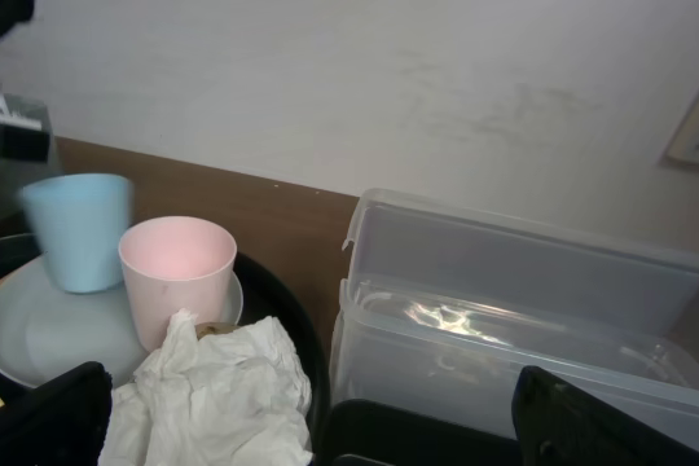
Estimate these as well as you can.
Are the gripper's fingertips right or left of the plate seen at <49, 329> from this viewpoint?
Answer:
right
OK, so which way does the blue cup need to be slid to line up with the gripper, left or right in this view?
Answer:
right
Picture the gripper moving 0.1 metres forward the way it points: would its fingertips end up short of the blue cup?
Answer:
yes
